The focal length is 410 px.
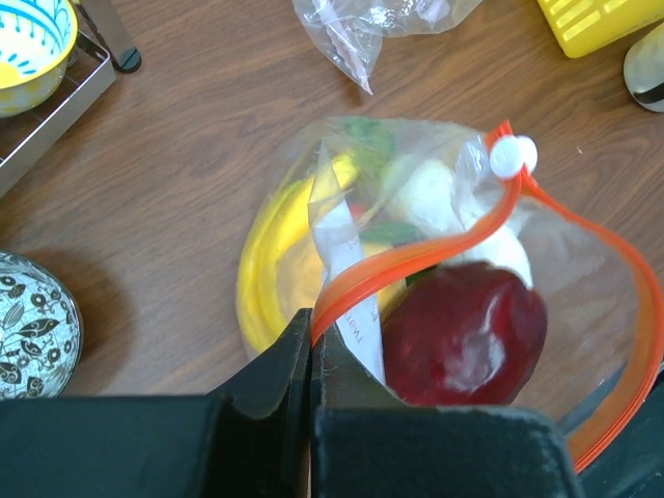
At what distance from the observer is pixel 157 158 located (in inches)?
12.72

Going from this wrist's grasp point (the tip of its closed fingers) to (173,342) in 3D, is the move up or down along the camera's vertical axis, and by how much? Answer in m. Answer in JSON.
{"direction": "down", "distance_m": 0.046}

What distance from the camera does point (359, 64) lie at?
1.101ft

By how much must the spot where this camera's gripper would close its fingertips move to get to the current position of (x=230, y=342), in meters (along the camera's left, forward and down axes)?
(0.078, 0.175, 0.048)

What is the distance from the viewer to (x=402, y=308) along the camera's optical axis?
20.1 cm

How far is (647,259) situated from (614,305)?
0.223 feet

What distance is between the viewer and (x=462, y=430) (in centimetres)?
3.2

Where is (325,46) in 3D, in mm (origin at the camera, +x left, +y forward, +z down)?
(11, 336, -172)

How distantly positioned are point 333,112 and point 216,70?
10.5 cm

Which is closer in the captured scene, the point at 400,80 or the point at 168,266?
the point at 168,266

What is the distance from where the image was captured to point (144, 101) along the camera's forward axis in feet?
1.065

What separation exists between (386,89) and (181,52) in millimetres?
179

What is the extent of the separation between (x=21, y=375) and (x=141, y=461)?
0.332m

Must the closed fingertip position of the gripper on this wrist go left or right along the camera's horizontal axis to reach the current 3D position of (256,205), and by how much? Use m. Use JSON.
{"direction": "left", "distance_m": 0.060}

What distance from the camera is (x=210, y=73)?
337mm

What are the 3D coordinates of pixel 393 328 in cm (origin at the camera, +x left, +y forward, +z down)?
(-2.7, 19.6, 3.7)

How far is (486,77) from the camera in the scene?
1.286 feet

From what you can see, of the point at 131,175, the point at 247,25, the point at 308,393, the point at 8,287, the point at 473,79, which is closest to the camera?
the point at 308,393

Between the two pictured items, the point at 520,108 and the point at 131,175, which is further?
the point at 520,108

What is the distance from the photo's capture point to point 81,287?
0.998ft

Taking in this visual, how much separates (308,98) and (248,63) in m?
0.058

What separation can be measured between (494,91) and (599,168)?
137mm

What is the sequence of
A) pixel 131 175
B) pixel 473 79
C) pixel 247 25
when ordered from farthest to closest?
pixel 473 79 > pixel 247 25 > pixel 131 175

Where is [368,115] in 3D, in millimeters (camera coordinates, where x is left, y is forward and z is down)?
(-27, 363, -123)

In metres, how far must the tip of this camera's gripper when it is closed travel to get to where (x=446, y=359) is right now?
0.068

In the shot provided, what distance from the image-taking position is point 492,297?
0.186 m

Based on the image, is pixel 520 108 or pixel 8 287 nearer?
pixel 8 287
